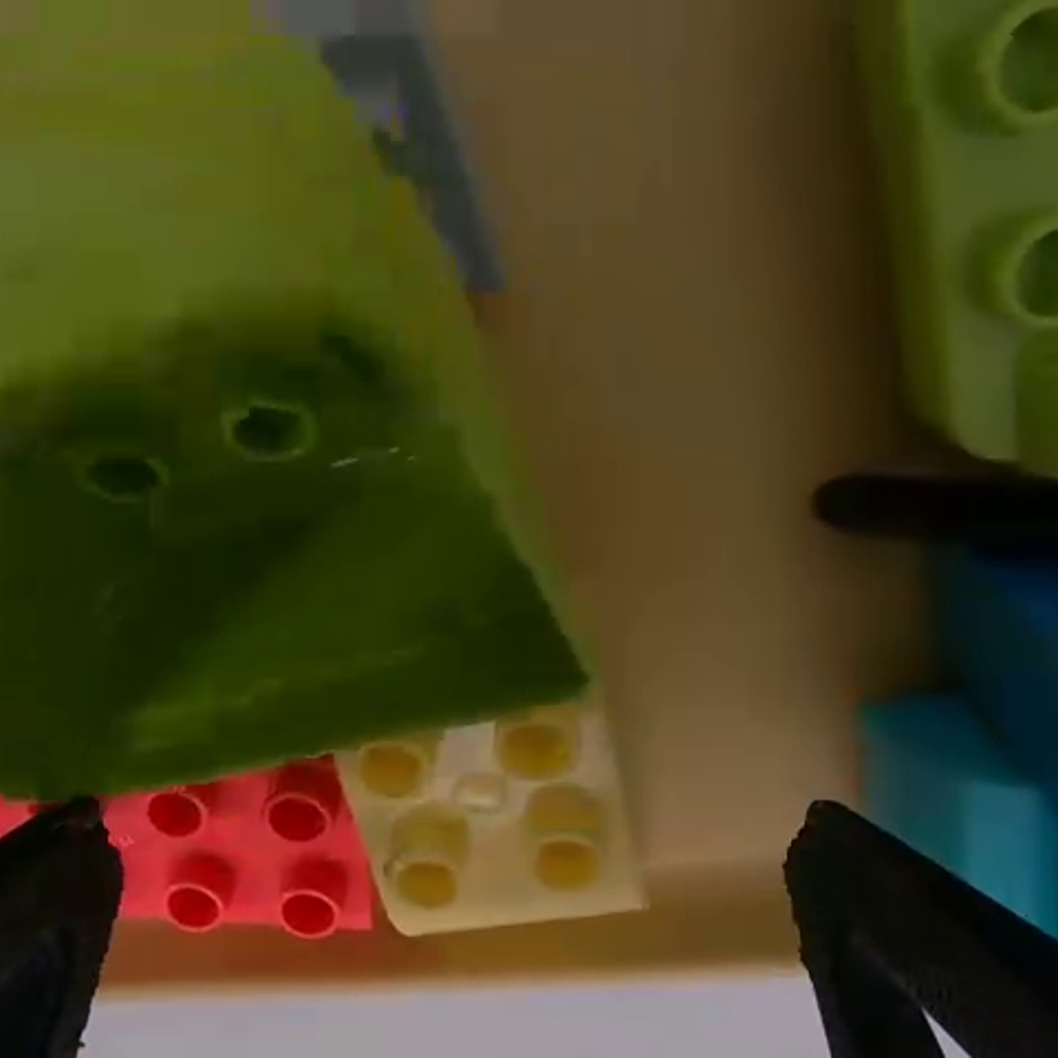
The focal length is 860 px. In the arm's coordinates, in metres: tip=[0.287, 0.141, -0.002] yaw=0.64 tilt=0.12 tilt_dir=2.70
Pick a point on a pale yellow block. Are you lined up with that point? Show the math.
Pale yellow block: at (490, 823)
Going straight down, the gripper lands at: (452, 798)
Gap right in the image ≈ 0.004 m
Gap up in the image ≈ -0.003 m
Image right, in the arm's axes = (cos(yaw), sin(yaw)) = (cos(0.64), sin(0.64)) = (0.802, 0.597)
Image up, in the arm's axes = (-sin(yaw), cos(yaw)) = (-0.597, 0.802)
Move = gap right × image right + gap up × image up = 0.004 × (0.802, 0.597) + (-0.003) × (-0.597, 0.802) = (0.005, 0.000) m
New position = tip + move = (0.287, 0.141) + (0.005, 0.000) = (0.292, 0.141) m
Distance to move = √(0.005² + 0.000²) = 0.005 m
Lined up (within 0.02 m)? 0.005 < 0.02, so yes
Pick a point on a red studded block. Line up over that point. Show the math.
Red studded block: at (232, 838)
Going straight down, the gripper lands at: (452, 798)
Gap right in the image ≈ -0.030 m
Gap up in the image ≈ -0.012 m
Image right, in the arm's axes = (cos(yaw), sin(yaw)) = (cos(0.64), sin(0.64)) = (0.802, 0.597)
Image up, in the arm's axes = (-sin(yaw), cos(yaw)) = (-0.597, 0.802)
Move = gap right × image right + gap up × image up = -0.030 × (0.802, 0.597) + (-0.012) × (-0.597, 0.802) = (-0.017, -0.028) m
New position = tip + move = (0.287, 0.141) + (-0.017, -0.028) = (0.270, 0.113) m
Distance to move = √((-0.017)² + (-0.028)²) = 0.033 m
Lined up already (within 0.02 m)? 0.033 ≥ 0.02, so no
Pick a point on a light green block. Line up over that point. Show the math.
Light green block: at (1010, 221)
Going straight down, the gripper lands at: (452, 798)
Gap right in the image ≈ 0.047 m
Gap up in the image ≈ 0.065 m
Image right, in the arm's axes = (cos(yaw), sin(yaw)) = (cos(0.64), sin(0.64)) = (0.802, 0.597)
Image up, in the arm's axes = (-sin(yaw), cos(yaw)) = (-0.597, 0.802)
Move = gap right × image right + gap up × image up = 0.047 × (0.802, 0.597) + 0.065 × (-0.597, 0.802) = (-0.001, 0.080) m
New position = tip + move = (0.287, 0.141) + (-0.001, 0.080) = (0.286, 0.221) m
Distance to move = √((-0.001)² + 0.080²) = 0.080 m
Lined up already (within 0.02 m)? 0.080 ≥ 0.02, so no
